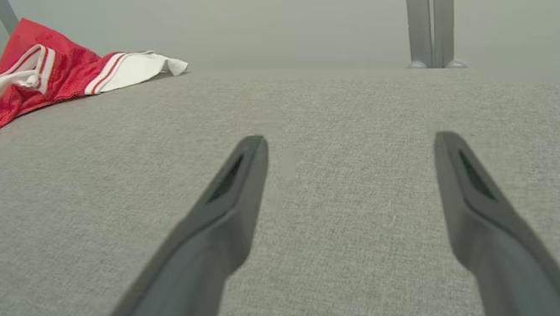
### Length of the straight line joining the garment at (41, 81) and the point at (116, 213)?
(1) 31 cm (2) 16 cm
(1) 31 cm

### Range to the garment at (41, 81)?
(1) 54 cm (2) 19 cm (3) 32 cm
(1) 54 cm

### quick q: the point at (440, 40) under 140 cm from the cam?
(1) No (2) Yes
(2) Yes

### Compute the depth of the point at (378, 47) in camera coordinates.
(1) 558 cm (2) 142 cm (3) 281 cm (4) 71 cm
(4) 71 cm

